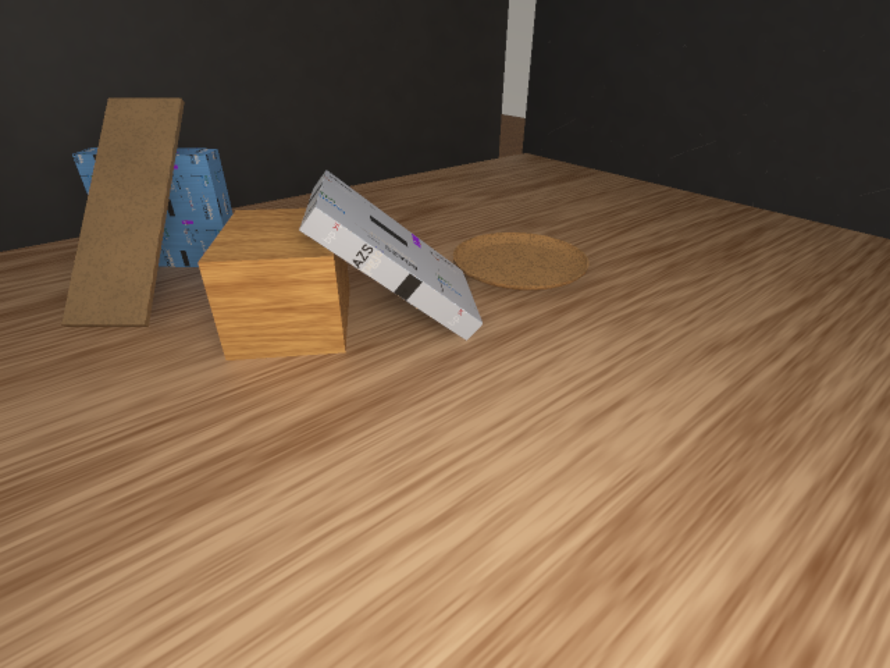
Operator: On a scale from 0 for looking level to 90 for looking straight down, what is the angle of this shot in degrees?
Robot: 32
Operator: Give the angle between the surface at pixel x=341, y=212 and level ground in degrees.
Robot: 40
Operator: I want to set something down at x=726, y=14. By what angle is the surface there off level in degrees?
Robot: 90
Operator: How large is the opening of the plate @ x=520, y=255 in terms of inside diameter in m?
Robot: 0.151
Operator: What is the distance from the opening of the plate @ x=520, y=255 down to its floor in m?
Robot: 0.010
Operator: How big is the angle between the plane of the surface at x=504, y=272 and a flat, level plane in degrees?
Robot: 0
